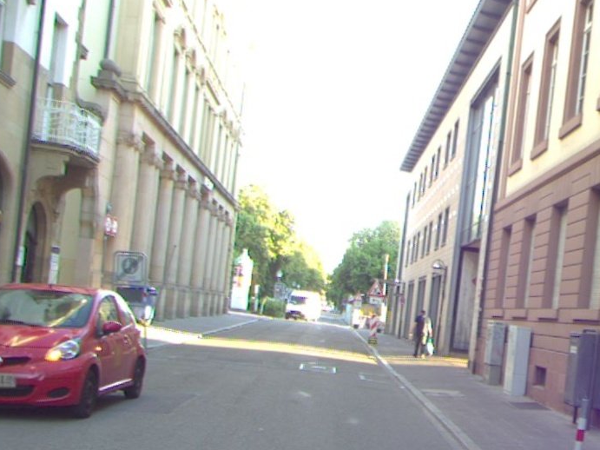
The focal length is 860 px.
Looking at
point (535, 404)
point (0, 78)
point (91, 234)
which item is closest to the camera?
point (535, 404)

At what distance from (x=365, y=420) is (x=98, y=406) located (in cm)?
357

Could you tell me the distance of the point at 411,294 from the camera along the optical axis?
49527mm

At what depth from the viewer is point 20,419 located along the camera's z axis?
1009cm

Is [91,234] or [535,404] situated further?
[91,234]

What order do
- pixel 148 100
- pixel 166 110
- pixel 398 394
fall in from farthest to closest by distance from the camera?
1. pixel 166 110
2. pixel 148 100
3. pixel 398 394

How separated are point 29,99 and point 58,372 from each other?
40.8 feet

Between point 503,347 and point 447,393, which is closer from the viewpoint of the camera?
point 447,393

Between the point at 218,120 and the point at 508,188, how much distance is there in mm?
28786

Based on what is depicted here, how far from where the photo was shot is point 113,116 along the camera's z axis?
29992 mm

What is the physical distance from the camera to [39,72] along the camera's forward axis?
2163 cm

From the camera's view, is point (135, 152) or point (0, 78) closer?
point (0, 78)

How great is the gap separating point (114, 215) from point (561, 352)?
18.2 m

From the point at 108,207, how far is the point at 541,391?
55.1ft

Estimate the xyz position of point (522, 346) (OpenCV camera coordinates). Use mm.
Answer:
(4755, 2471, 18017)

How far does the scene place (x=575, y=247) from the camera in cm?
1568

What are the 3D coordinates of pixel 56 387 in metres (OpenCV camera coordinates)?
(-2.47, 1.68, 9.79)

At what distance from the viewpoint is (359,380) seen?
2021 centimetres

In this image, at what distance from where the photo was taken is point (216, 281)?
54524 mm

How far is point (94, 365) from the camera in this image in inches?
407

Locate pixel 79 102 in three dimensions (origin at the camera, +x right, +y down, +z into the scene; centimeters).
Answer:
(-573, -309, 2628)

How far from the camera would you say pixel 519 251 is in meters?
20.6

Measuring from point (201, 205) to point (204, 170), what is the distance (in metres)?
3.89
